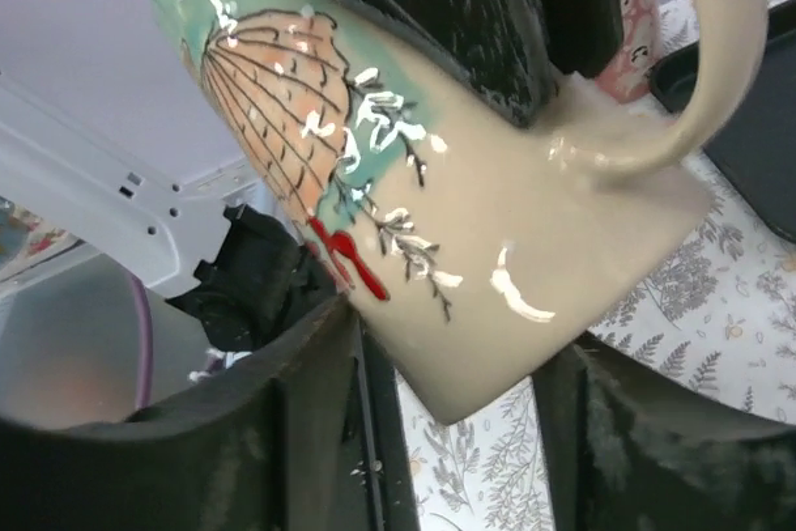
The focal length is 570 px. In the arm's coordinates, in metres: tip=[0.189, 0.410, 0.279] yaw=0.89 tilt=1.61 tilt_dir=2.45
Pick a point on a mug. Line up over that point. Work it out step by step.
Mug: pixel (485, 226)
Going straight down, the gripper lands at: (440, 308)
Error right in the picture ≈ 0.023 m
Error up in the picture ≈ -0.011 m (measured in the arm's xy plane; from this camera angle, the point appears above the landing spot)
Picture right, in the arm's axes = (cos(yaw), sin(yaw)) = (cos(0.89), sin(0.89)) = (0.629, 0.777)
Picture up, in the arm's axes = (-sin(yaw), cos(yaw)) = (-0.777, 0.629)
Move = error right × picture right + error up × picture up = 0.023 × (0.629, 0.777) + (-0.011) × (-0.777, 0.629) = (0.023, 0.011) m
Goal = tip + move = (0.189, 0.410) + (0.023, 0.011) = (0.212, 0.421) m
Length of the move = √(0.023² + 0.011²) = 0.025 m
Lined up to begin with (within 0.02 m)? 0.025 ≥ 0.02, so no
